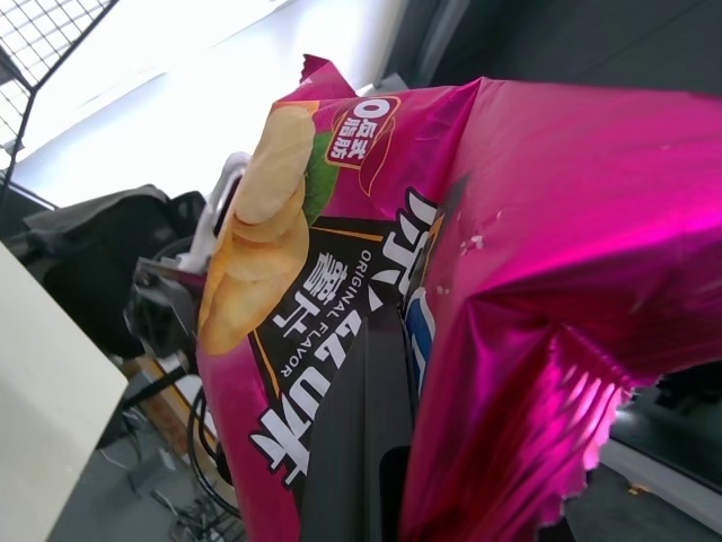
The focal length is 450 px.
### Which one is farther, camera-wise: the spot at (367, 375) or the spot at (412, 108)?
the spot at (412, 108)

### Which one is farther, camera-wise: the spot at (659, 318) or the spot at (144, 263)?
the spot at (144, 263)

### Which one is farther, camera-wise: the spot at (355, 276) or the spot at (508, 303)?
the spot at (355, 276)

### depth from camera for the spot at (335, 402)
0.073 meters

